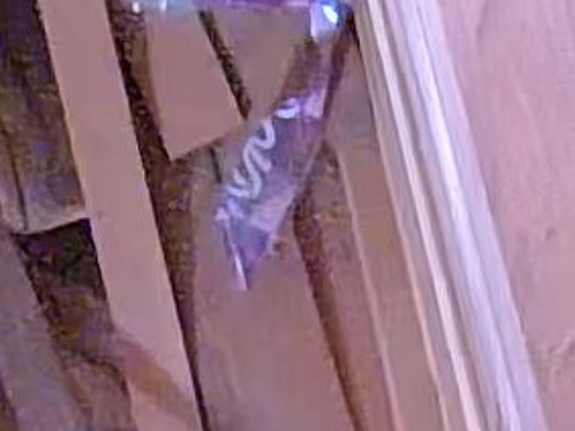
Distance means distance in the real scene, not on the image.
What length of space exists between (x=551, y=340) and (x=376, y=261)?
268mm

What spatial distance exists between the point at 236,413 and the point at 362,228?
0.117m

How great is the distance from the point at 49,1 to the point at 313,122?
15.5cm

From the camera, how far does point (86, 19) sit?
0.613 metres

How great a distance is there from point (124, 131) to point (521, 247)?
0.304m

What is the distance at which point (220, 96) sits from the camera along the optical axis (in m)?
0.624

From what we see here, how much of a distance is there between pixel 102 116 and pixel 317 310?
0.153 meters

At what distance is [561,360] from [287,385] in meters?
0.278

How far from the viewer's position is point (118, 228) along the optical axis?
2.017 feet

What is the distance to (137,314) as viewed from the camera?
2.015 ft

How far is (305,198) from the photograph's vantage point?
0.626 m

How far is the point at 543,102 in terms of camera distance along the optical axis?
0.375m

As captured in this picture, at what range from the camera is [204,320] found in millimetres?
615

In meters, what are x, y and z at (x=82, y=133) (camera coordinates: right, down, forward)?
(-0.107, -0.043, 0.613)

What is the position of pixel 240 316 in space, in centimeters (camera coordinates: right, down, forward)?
(-2.4, 5.3, 61.9)

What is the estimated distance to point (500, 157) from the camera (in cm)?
37.0

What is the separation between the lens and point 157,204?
24.33 inches

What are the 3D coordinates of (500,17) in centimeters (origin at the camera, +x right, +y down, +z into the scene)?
(7.1, -6.6, 38.3)
